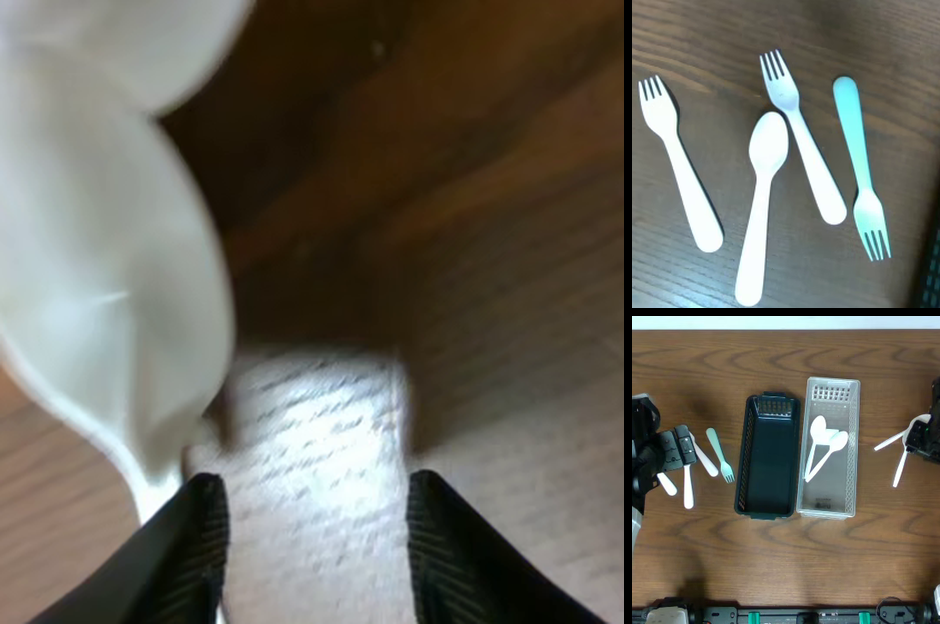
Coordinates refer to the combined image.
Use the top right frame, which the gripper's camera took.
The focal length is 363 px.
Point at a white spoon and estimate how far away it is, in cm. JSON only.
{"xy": [762, 205], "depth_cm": 30.9}
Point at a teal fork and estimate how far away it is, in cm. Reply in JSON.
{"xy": [862, 174], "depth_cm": 31.8}
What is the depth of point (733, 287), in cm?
29.7
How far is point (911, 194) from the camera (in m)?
0.32
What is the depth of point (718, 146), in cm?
31.4
